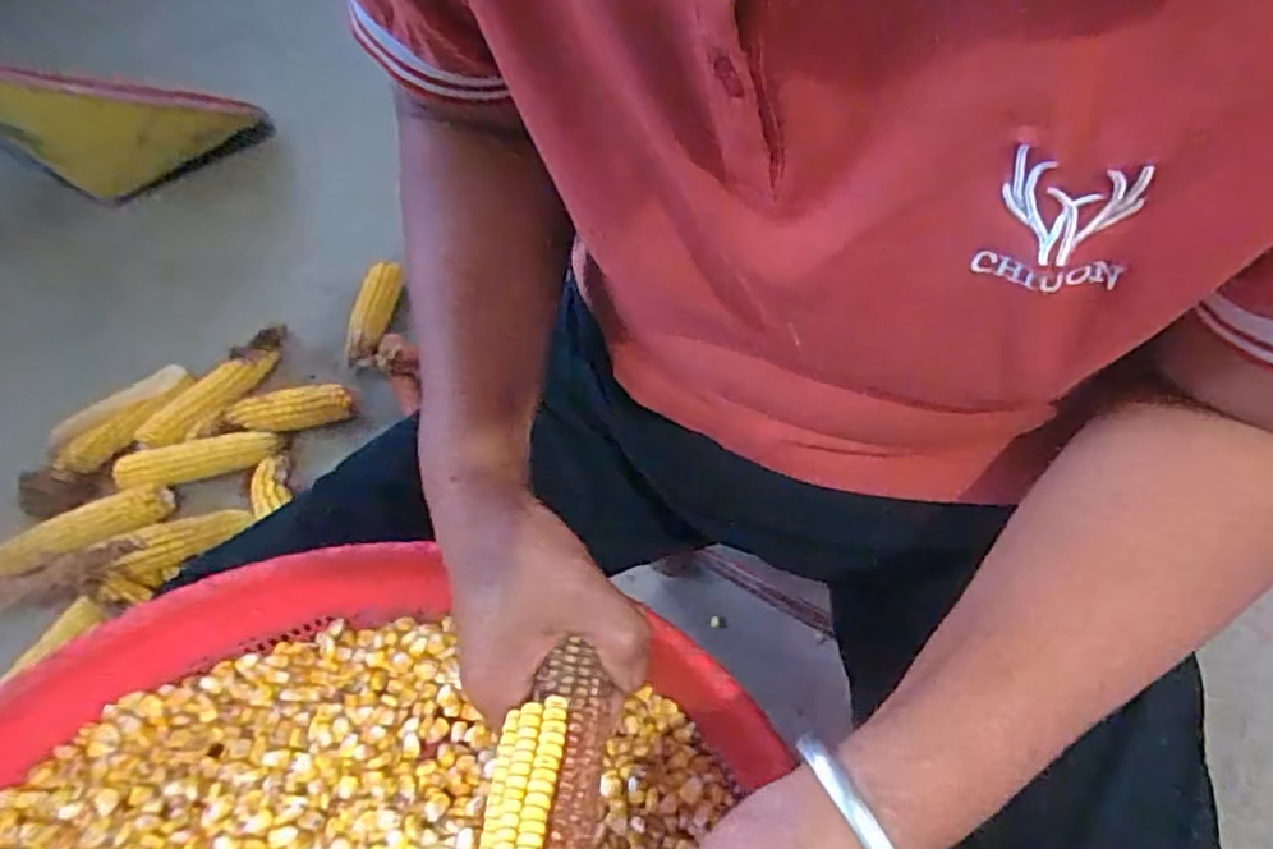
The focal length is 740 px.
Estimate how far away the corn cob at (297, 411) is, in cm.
91.9
